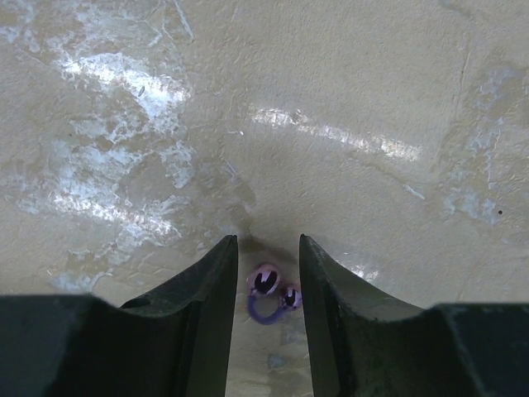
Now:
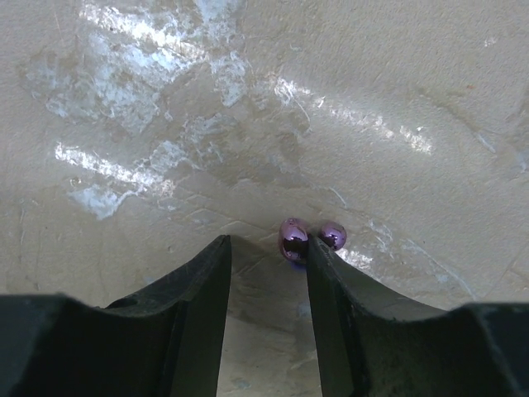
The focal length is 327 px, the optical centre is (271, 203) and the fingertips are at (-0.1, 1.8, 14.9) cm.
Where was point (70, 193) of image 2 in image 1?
[47, 280]
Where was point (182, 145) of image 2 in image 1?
[143, 226]
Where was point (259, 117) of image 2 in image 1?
[208, 195]
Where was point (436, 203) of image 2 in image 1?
[379, 251]
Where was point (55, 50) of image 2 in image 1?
[23, 158]
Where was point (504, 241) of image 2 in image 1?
[448, 277]
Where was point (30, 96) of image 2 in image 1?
[3, 199]
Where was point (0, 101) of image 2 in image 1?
out of view
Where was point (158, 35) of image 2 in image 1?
[111, 135]
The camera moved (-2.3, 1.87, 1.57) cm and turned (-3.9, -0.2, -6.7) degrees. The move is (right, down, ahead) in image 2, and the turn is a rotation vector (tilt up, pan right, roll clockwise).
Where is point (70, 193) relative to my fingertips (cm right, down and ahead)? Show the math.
Same point in image 1: (47, 280)
Lens distortion: small
Corrected for the turn = (47, 280) rotated by (3.9, 0.2, 6.7) degrees = (45, 231)
Shift in y = 231 - 193 = 38 px
Pixels from centre = 231 - 203 = 28 px
Depth = (focal length · move down - pixels from centre · move ahead) / shift = (327 · 1.87 - 28 · 1.57) / 38 = (611.49 - 43.96) / 38 = 567.53 / 38 = 14.9 cm
Right of the camera ≈ -9.3 cm
Down from the camera ≈ -0.4 cm
From the fingertips = (right, down, depth) - fingertips = (-9.3, -0.4, 14.9) - (-0.1, 1.8, 14.9) = (-9.2, -2.2, 0.0) cm
Between the fingers? no
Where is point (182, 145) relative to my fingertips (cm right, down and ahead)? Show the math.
Same point in image 1: (143, 226)
Lens distortion: small
Corrected for the turn = (143, 226) rotated by (3.9, 0.2, 6.7) degrees = (144, 189)
Shift in y = 189 - 145 = 44 px
Pixels from centre = 189 - 203 = -14 px
Depth = (focal length · move down - pixels from centre · move ahead) / shift = (327 · 1.87 - (-14) · 1.57) / 44 = (611.49 - (-21.98)) / 44 = 633.47 / 44 = 14.4 cm
Right of the camera = (x - centre x) · depth / focal length = (182 - 271) · 14.4 / 327 = -3.9 cm
Down from the camera = (y - centre y) · depth / focal length = (145 - 203) · 14.4 / 327 = -2.6 cm
From the fingertips = (right, down, depth) - fingertips = (-3.9, -2.6, 14.4) - (-0.1, 1.8, 14.9) = (-3.8, -4.4, -0.5) cm
Between the fingers? no
